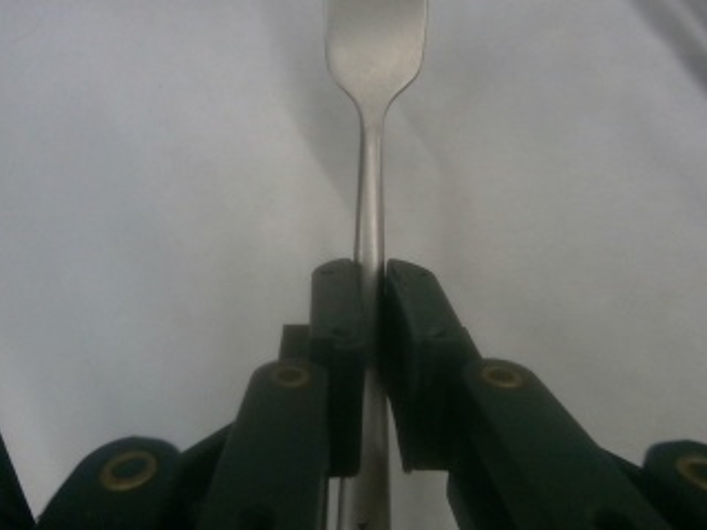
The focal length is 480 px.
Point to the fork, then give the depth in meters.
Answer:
[372, 67], 0.093 meters

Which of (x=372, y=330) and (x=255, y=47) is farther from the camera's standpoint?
(x=255, y=47)

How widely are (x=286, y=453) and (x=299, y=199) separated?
99mm

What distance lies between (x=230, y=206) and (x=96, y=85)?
63 millimetres

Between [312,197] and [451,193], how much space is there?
0.135 feet

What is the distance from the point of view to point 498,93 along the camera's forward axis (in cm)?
14.6

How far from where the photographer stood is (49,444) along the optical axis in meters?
0.138

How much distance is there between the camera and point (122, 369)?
0.140 meters

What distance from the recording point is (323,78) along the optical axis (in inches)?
5.88

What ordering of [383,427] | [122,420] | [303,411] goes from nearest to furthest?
1. [303,411]
2. [383,427]
3. [122,420]

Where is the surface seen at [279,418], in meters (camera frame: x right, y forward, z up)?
(-0.009, 0.061, -0.020)

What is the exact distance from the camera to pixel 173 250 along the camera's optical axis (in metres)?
0.144

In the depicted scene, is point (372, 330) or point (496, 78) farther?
point (496, 78)

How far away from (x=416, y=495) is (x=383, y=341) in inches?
2.27

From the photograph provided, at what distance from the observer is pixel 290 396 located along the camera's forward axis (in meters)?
0.065

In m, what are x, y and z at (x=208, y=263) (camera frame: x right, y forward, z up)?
(-0.044, 0.143, 0.000)

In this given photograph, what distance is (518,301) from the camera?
0.138 m

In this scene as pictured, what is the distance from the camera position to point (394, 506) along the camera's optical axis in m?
0.126
